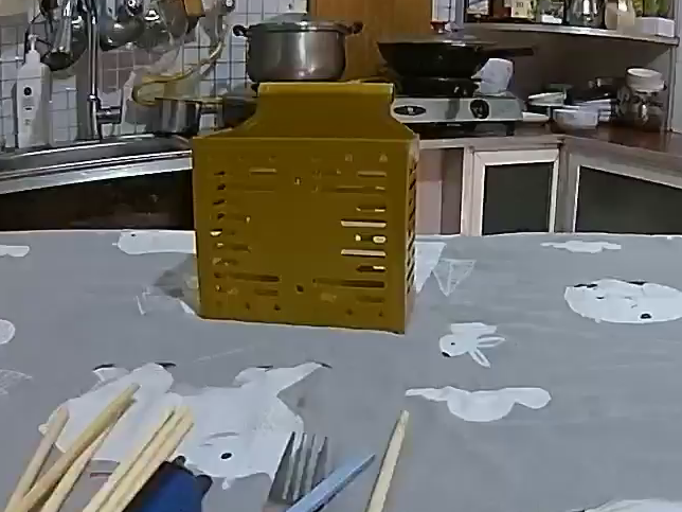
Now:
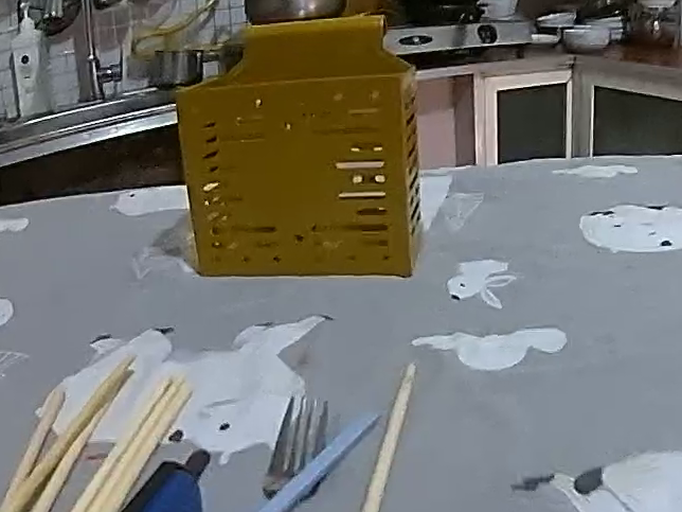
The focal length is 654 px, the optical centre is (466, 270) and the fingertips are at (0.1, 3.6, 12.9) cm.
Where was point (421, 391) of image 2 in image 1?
[414, 435]
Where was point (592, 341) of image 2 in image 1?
[575, 401]
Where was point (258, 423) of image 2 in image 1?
[259, 455]
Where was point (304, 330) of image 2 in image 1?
[302, 374]
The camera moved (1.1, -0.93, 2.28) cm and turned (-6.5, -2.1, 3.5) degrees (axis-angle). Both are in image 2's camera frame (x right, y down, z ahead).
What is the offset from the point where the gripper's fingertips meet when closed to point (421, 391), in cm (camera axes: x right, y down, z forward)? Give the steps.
Match in image 1: (414, 435)
Lens distortion: too large to triangulate
Depth ~ 30.1 cm
Right of the camera = (x - centre x) * depth / focal length = (421 - 466) * 30.1 / 654 = -2.1 cm
Down from the camera = (y - centre y) * depth / focal length = (391 - 270) * 30.1 / 654 = 5.6 cm
Offset = (right, down, depth) - fingertips = (-2.1, 5.6, 30.1) - (0.1, 3.6, 12.9) = (-2.2, 2.0, 17.2) cm
Would closing now pinch that exact spot? no
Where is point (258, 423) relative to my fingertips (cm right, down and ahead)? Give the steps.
Match in image 1: (259, 455)
Lens distortion: noticeable, but triangulation still works here
Corrected for the turn = (259, 455) rotated by (6.5, 2.1, -3.5) degrees = (299, 387)
Parallax in x = 299 - 258 = 41 px
Pixels from centre = 299 - 466 = -167 px
Depth = (focal length * move right - pixels from centre * move ahead) / parallax = (654 * 1.1 - (-167) * 2.28) / 41 = (719.4 - (-380.76)) / 41 = 1100.16 / 41 = 26.8 cm
Right of the camera ~ -9.0 cm
Down from the camera ~ 6.6 cm
Offset = (right, down, depth) - fingertips = (-9.0, 6.6, 26.8) - (0.1, 3.6, 12.9) = (-9.1, 3.0, 13.9) cm
Would closing now pinch that exact spot? no
